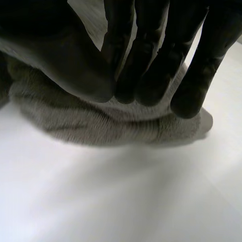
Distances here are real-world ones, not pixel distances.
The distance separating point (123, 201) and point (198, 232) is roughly 94 millimetres.
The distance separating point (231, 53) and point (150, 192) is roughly 511 millimetres.
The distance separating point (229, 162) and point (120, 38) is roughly 260 millimetres.
